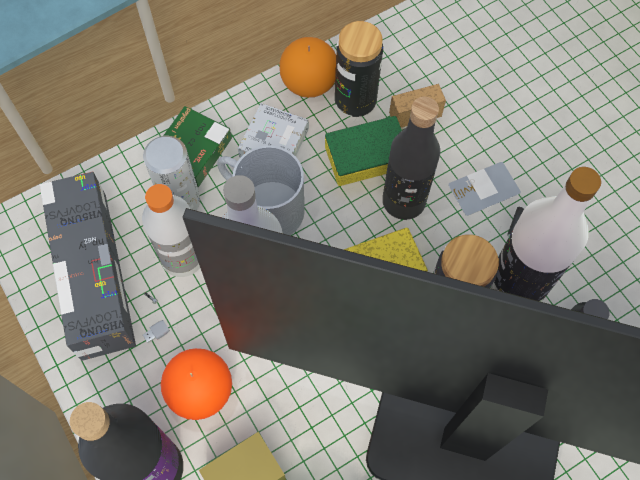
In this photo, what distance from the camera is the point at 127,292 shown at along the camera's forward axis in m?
1.064

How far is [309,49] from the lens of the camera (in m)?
1.116

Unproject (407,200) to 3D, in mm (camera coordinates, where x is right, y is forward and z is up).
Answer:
(112, 1052, 51)

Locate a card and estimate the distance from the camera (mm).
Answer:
(484, 188), 1125 mm

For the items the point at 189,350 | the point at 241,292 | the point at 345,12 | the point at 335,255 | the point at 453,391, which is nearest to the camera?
the point at 335,255

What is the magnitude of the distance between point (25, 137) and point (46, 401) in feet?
2.087

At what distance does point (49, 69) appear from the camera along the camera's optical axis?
2297 millimetres

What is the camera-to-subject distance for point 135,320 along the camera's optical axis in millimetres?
1049

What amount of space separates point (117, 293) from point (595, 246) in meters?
0.622

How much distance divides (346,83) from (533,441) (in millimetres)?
513

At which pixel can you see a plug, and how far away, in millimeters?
(156, 331), 1035 millimeters

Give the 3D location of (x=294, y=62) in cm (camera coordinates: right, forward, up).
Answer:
(-3.5, 112.0, 24.2)

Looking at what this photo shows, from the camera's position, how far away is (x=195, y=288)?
106.7cm

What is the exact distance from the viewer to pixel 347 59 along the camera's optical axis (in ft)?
3.453

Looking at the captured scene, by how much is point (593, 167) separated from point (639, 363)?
575 millimetres

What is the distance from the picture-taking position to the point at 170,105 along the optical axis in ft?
7.394

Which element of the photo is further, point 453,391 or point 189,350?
point 189,350

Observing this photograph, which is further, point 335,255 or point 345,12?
point 345,12

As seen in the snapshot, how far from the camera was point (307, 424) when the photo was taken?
999 millimetres
